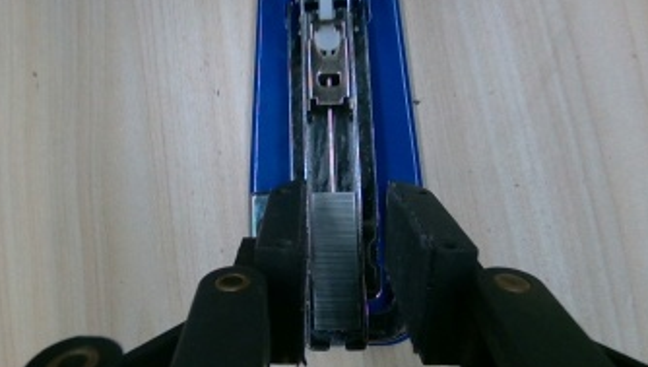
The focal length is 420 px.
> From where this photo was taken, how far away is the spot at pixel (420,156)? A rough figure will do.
15 cm
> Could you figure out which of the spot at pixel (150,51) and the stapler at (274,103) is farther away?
the spot at pixel (150,51)
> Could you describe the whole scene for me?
A stapler lies open on a pale wood-grain surface, with a strip of staples near the front of its metal channel and blue parts along its sides. Two black gripper fingers reach in from the bottom, one on either side of the staples. The rest of the surface looks mostly bare.
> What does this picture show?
It shows a black gripper positioned around an open blue stapler on a light wood-patterned surface.
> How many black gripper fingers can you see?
Two gripper fingers.
